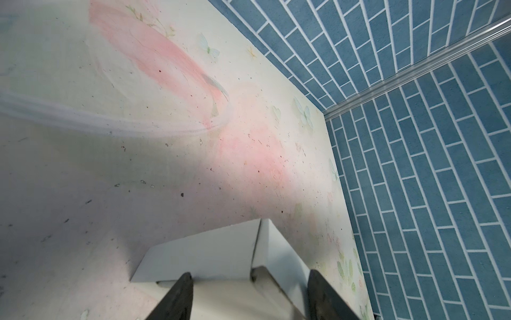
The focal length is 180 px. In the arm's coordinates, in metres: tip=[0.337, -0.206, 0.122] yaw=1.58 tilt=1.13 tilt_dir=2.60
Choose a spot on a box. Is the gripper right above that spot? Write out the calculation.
Box: pixel (210, 252)
Where the gripper would land: (246, 279)
Gap right in the image ≈ -0.014 m
Gap up in the image ≈ 0.012 m
Image right, in the arm's axes = (cos(yaw), sin(yaw)) = (cos(1.58), sin(1.58)) = (-0.009, 1.000)
Image up, in the arm's axes = (-sin(yaw), cos(yaw)) = (-1.000, -0.009)
Move = gap right × image right + gap up × image up = -0.014 × (-0.009, 1.000) + 0.012 × (-1.000, -0.009) = (-0.012, -0.014) m
Target = tip + move = (0.337, -0.206) + (-0.012, -0.014) = (0.325, -0.220) m
Length of the move = √((-0.012)² + (-0.014)²) = 0.018 m
Lined up (within 0.02 m)? 0.018 < 0.02, so yes
